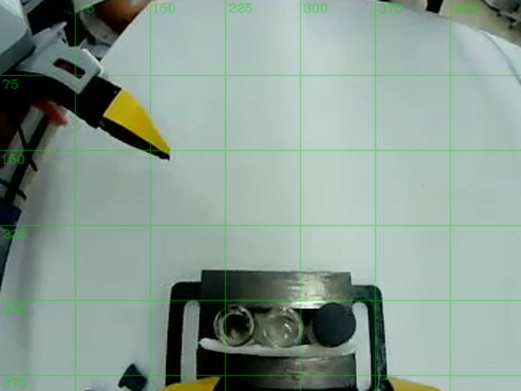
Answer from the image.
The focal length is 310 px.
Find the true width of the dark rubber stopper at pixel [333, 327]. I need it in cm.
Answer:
1.8
